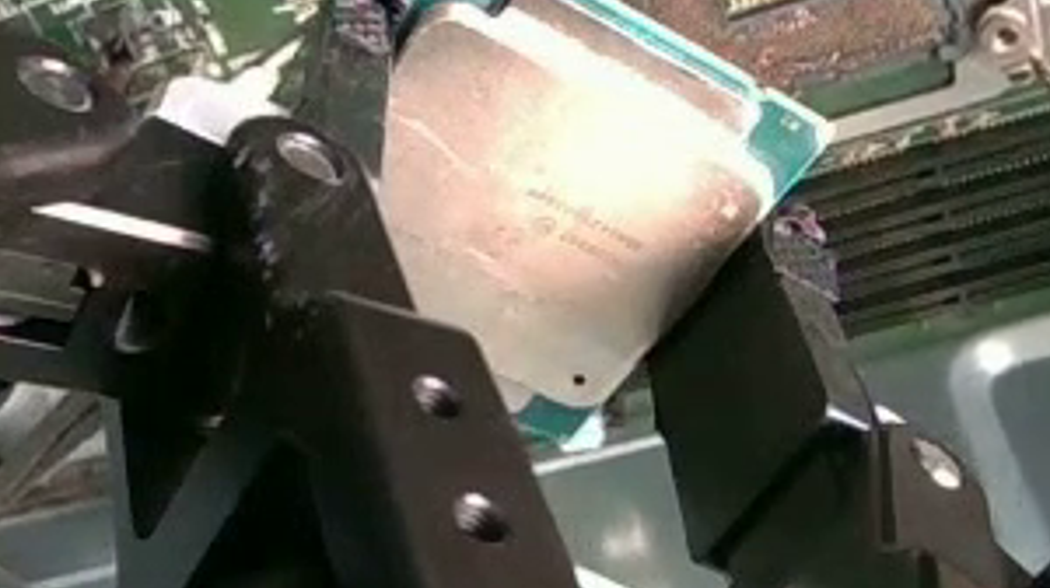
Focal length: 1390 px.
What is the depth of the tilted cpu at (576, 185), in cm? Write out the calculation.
Physical span ≈ 4.4 cm
Endpoints: (394, 24), (695, 291)
Span in pixels = sqrt((695 - 394)^2 + (291 - 24)^2) = 402 px
Depth = focal length * physical span / span in pixels = 1390 * 4.4 / 402 = 15.2 cm
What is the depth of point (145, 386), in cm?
11.6
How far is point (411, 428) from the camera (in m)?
0.09
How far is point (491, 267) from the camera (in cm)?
15.3
